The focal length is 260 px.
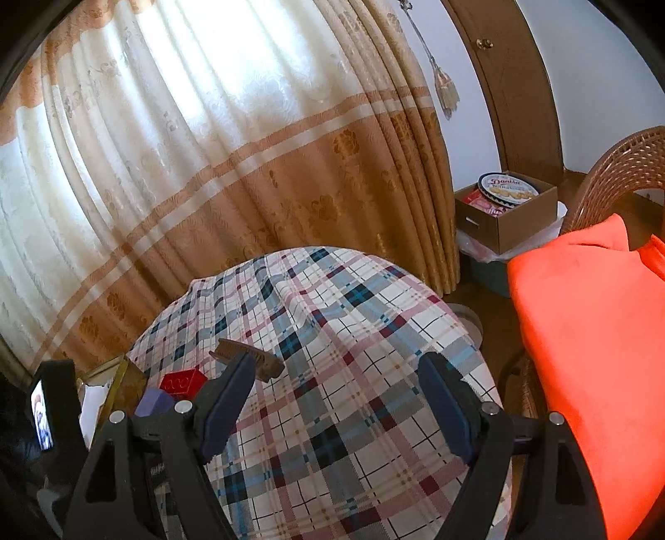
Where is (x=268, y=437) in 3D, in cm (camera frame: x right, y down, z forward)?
(-4.9, 11.1, 16.0)

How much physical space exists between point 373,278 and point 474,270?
0.785 metres

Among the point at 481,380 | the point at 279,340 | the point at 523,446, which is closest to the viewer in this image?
the point at 523,446

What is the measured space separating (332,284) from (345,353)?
0.090 metres

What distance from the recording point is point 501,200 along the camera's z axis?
687 mm

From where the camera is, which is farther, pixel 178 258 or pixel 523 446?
pixel 178 258

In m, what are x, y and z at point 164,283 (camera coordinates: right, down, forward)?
(-0.441, -0.008, 0.555)

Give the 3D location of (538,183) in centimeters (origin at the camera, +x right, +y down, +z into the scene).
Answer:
(77.5, -39.2, 68.6)

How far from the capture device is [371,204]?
0.736 m

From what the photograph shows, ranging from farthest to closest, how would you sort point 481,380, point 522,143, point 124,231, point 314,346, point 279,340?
point 522,143
point 124,231
point 279,340
point 314,346
point 481,380

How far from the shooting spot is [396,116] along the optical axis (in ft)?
1.804

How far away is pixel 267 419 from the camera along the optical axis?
17.3 centimetres

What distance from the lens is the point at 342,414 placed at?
15.0cm

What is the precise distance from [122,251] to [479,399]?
2.376 feet

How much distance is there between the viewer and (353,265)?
27.0cm

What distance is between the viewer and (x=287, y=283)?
0.296m

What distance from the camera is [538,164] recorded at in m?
0.793

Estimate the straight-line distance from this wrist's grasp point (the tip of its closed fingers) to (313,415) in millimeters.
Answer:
63

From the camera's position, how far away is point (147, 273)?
0.532 m

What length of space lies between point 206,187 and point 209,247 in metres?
0.147

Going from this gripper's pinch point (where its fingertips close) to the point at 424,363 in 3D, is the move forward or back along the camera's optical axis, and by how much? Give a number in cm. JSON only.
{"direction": "back", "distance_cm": 2.7}

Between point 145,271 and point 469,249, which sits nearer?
point 145,271

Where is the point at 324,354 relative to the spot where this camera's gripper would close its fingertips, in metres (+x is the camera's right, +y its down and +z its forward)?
(-0.009, 0.018, 0.069)

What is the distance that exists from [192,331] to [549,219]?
1083 millimetres

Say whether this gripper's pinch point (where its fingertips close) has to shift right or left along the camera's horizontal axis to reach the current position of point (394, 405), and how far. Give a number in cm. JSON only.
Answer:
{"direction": "right", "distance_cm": 3.4}

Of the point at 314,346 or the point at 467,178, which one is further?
the point at 467,178

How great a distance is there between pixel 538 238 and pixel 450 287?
15.20 inches
